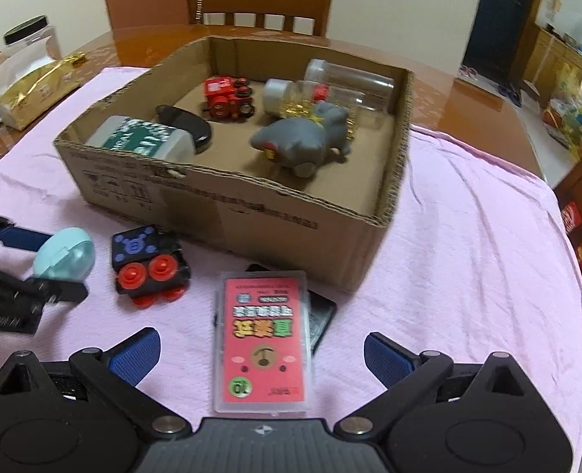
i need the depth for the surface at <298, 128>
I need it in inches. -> About 9.0 inches from the camera.
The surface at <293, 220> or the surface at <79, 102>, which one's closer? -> The surface at <293, 220>, I think.
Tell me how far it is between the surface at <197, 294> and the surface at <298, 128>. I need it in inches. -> Around 5.6 inches, point to point.
